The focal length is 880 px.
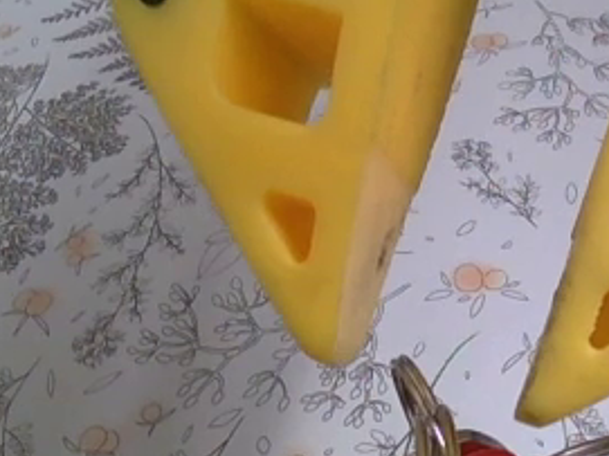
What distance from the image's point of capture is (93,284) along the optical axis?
1.131 feet

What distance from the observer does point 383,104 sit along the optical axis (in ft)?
0.246

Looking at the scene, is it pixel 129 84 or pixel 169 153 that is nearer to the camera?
pixel 169 153

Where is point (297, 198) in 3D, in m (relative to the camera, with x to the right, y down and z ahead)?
(0.000, -0.003, 0.077)

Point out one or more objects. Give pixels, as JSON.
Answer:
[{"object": "thin split ring", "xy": [432, 434]}]

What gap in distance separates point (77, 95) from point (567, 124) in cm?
22.4

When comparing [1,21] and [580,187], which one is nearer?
[580,187]

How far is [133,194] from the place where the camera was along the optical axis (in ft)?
1.227

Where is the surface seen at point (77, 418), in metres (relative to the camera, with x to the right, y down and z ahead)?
(-0.076, 0.065, 0.307)

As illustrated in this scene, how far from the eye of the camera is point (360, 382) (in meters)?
0.298

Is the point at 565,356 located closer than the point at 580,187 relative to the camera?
Yes

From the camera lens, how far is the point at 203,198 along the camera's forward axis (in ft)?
1.202

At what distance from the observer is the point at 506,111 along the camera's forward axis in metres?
0.375

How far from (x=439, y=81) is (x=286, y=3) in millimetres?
30

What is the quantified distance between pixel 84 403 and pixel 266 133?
0.254 metres

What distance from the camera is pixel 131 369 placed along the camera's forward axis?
31.7 centimetres

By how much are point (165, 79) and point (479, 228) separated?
26.8 centimetres

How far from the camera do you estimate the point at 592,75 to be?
0.383 meters
